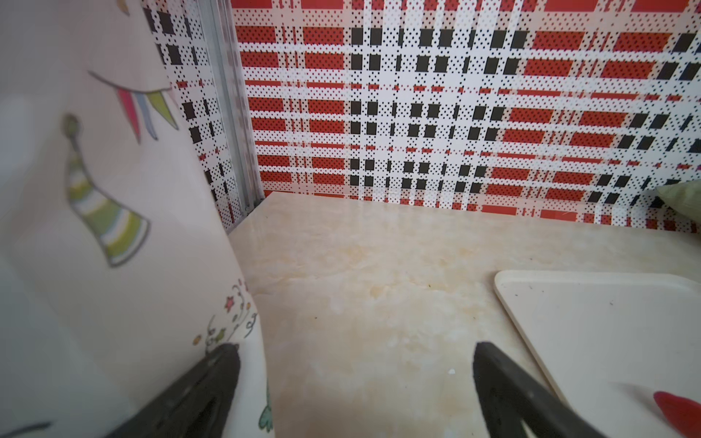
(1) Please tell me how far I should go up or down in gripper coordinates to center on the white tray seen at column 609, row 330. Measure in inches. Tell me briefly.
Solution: Move the gripper 5.2 inches down.
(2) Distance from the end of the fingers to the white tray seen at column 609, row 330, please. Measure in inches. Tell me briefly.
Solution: Roughly 12.8 inches.
